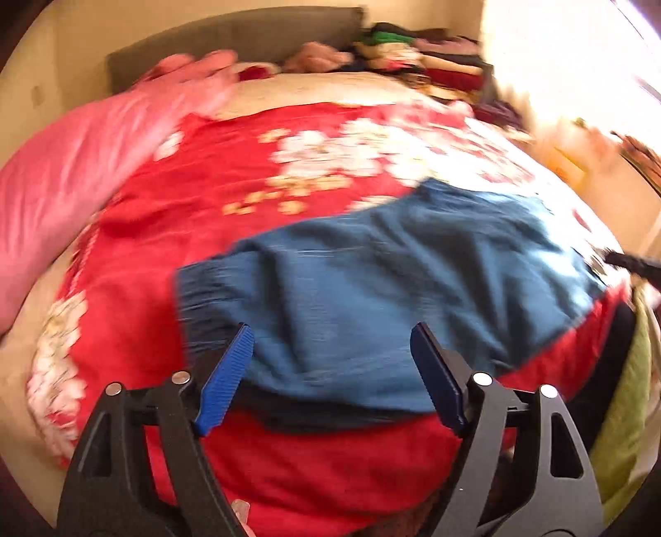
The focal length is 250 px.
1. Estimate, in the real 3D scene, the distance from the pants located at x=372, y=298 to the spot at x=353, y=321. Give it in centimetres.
3.3 centimeters
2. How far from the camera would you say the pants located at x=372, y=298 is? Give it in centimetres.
19.3 centimeters
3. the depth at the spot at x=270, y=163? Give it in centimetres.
34.2 centimeters
